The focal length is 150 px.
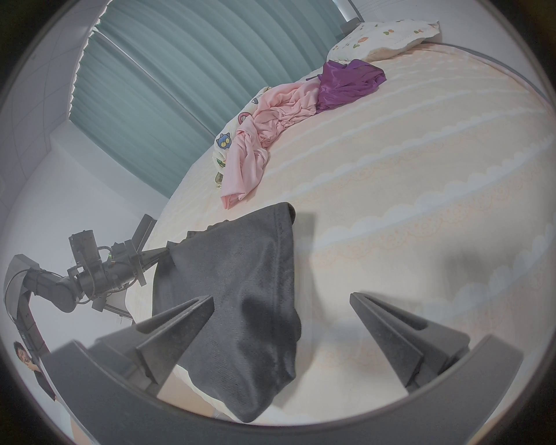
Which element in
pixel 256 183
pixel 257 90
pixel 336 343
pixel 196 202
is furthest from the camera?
pixel 257 90

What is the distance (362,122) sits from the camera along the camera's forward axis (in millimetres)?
184

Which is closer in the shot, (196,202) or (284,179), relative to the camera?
(284,179)

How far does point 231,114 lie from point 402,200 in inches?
67.57

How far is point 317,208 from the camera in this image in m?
0.157

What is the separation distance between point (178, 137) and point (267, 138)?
1.824 meters

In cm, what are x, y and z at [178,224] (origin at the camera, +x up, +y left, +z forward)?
(-0.3, 35.7, 48.5)

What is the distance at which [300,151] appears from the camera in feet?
0.781

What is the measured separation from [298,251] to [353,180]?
9.3cm

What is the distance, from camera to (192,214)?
0.427 metres

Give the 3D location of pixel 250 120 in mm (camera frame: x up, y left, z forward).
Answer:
(228, 61, 293)

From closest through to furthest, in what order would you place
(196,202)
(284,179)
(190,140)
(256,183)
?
(284,179)
(256,183)
(196,202)
(190,140)

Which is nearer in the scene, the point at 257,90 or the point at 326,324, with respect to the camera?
the point at 326,324

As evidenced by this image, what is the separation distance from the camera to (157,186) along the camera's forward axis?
208.6 cm

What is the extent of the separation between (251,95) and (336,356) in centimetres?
170.4

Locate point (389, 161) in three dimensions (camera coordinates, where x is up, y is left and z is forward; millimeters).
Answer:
(65, -117, 129)

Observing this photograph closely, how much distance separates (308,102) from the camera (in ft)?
0.882

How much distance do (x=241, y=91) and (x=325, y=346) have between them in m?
1.715

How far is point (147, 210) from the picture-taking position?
2.012 meters

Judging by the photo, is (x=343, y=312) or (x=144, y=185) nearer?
(x=343, y=312)

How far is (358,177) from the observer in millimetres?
144

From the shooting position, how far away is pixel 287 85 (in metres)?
0.262

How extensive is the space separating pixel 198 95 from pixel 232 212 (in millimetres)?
1650
